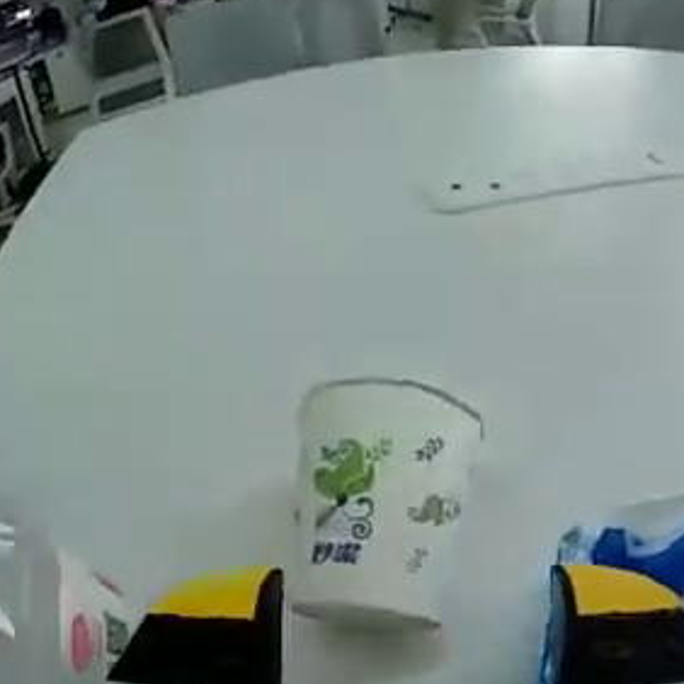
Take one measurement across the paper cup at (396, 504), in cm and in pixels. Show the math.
Actual size ≈ 5.7 cm
Edge pixels: (295, 499), (465, 508)
Apparent size = √((465 - 295)² + (508 - 499)²) = 170 px
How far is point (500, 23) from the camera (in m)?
2.442
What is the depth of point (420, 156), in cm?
47.6
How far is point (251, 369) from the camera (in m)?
0.278
